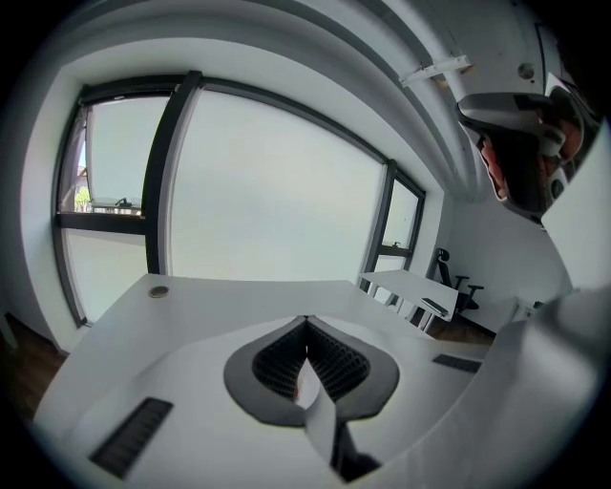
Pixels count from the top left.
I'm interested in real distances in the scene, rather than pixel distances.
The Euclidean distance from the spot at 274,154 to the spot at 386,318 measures 985 millimetres.
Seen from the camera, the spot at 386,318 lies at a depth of 446 millimetres.
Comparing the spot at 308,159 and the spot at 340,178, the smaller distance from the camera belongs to the spot at 308,159.
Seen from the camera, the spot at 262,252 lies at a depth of 885 millimetres.
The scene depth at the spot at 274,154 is 761 millimetres.
